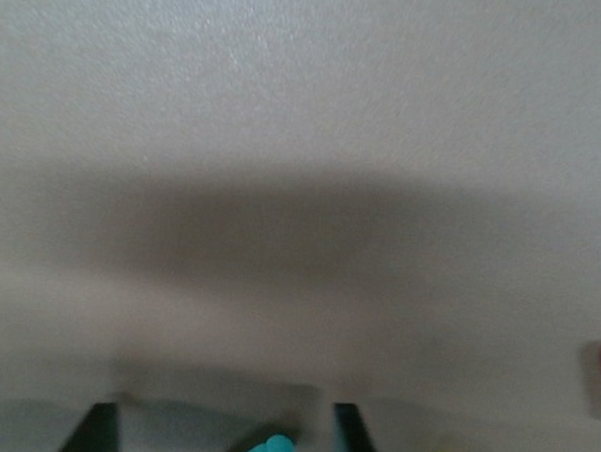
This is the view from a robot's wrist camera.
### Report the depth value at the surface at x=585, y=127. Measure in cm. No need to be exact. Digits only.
15

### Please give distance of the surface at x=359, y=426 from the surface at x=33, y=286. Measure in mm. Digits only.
100

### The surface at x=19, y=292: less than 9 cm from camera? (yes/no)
No

